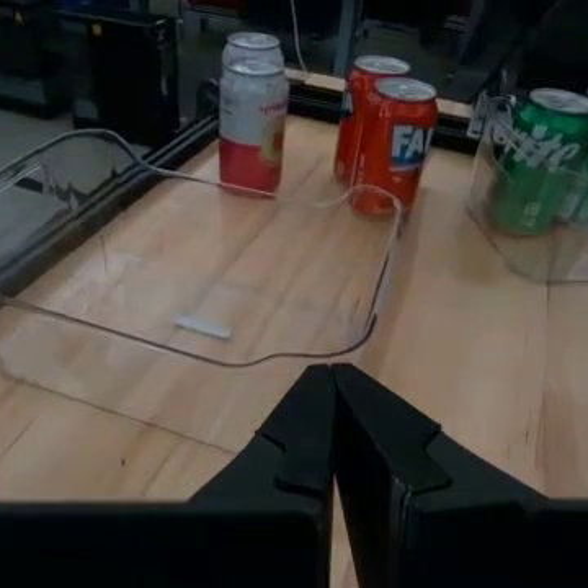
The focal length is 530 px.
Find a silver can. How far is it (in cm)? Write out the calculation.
Location: (250, 46)
Edges: (224, 50), (279, 48)
Apparent size = √((279 − 224)² + (50 − 48)²) = 55 px
Actual size ≈ 5.3 cm
Depth = focal length × actual size / apparent size = 530 × 5.3 / 55 = 51.1 cm
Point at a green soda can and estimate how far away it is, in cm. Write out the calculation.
Location: (541, 162)
Edges: (511, 232), (568, 91)
Apparent size = √((568 − 511)² + (232 − 91)²) = 152 px
Actual size ≈ 13.0 cm
Depth = focal length × actual size / apparent size = 530 × 13.0 / 152 = 45.3 cm
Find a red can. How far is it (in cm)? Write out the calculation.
Location: (374, 67)
Edges: (335, 158), (385, 57)
Apparent size = √((385 − 335)² + (158 − 57)²) = 113 px
Actual size ≈ 11.0 cm
Depth = focal length × actual size / apparent size = 530 × 11.0 / 113 = 51.6 cm
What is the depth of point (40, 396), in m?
0.334
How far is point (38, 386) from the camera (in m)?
0.340
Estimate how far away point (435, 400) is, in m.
0.354
